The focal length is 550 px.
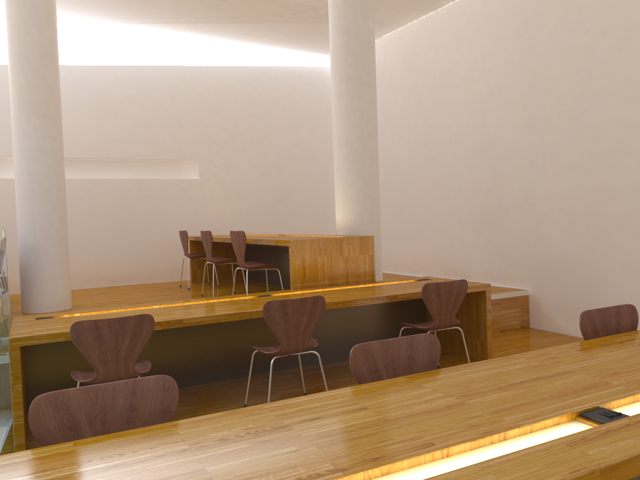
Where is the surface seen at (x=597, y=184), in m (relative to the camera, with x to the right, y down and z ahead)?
(2.37, -0.47, 4.73)

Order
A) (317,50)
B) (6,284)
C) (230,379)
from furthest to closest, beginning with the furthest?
(317,50) > (230,379) > (6,284)

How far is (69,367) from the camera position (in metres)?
3.52

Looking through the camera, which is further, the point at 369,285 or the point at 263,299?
the point at 369,285

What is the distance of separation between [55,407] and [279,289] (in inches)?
187

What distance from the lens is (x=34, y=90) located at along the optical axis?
5006mm

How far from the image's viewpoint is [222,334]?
13.1 feet

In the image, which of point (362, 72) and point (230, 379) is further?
point (362, 72)

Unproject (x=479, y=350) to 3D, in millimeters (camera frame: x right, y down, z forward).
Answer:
(1224, 854, 4266)

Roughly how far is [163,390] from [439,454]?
81cm

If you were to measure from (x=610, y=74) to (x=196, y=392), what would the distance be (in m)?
4.11

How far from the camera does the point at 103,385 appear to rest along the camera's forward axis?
1.55 m

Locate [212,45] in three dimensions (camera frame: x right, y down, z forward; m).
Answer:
(-1.50, -2.70, 7.69)

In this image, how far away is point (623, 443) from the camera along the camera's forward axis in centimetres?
124

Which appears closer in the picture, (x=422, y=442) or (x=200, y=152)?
(x=422, y=442)

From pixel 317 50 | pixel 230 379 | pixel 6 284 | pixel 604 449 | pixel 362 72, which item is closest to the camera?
pixel 604 449

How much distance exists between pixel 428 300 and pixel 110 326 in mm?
1965

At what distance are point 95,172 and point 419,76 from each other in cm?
431

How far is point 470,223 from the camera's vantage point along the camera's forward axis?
6122 millimetres

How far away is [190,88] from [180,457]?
22.8 ft

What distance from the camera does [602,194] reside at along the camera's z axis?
15.4 feet

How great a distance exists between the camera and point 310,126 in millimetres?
8403

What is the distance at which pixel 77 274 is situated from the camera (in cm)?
694
